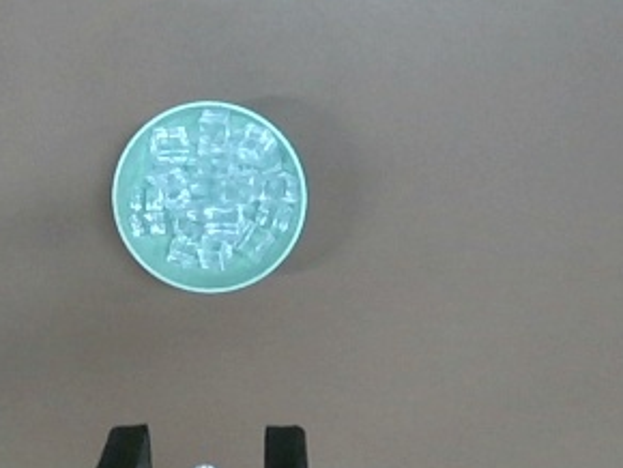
For the log: distance between pixel x=469, y=26 and pixel x=342, y=170 in inches? Roughly is fine.
5 inches.

For the log: distance between pixel x=415, y=114 and pixel x=353, y=89 in inches? Roughly is fine.
2 inches.

For the log: distance between pixel x=327, y=286 and pixel x=261, y=361 in inches? Roughly is fine.
3 inches.

Quick one: depth of pixel x=327, y=286 in inches? Roughly is fine.
25 inches.

Say the depth of pixel x=342, y=170. [inches] Roughly is fine.
24 inches.

camera to pixel x=342, y=67 distance pls
[inches] Roughly is fine.
24 inches.

the depth at pixel x=415, y=114 in inches? Roughly is fine.
24 inches.

Under 10 inches from the camera, pixel x=469, y=26?
Nope.

